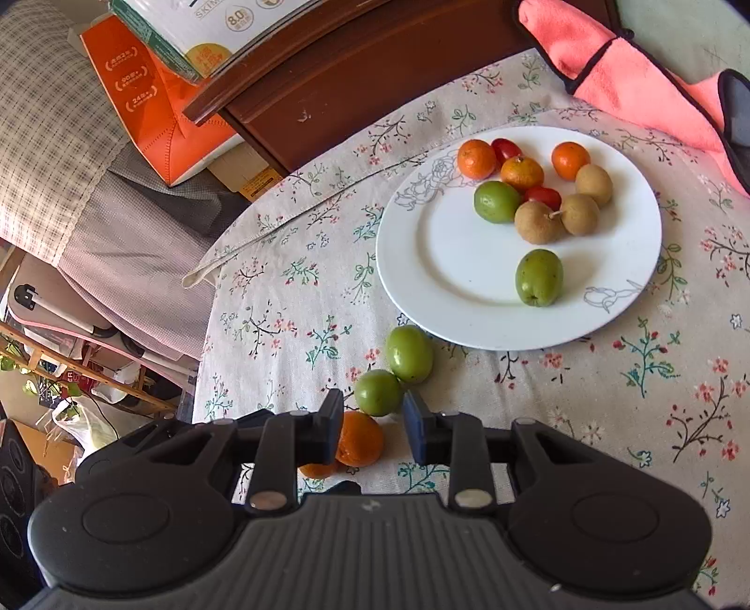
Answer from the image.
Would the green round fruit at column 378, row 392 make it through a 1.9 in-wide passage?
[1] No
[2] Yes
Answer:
2
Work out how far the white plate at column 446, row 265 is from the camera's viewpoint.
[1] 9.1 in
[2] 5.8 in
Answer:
1
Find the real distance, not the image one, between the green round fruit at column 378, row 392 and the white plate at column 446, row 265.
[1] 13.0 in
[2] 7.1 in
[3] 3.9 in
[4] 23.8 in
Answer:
3
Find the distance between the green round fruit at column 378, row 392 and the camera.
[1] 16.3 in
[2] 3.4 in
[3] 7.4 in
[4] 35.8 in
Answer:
3
